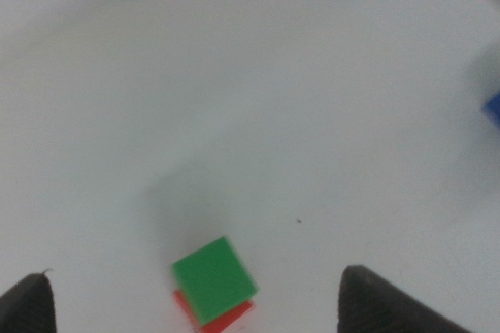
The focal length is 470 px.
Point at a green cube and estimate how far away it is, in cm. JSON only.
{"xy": [213, 278], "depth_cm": 35.7}
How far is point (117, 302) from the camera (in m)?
0.456
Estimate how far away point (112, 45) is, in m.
0.564
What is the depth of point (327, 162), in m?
0.502
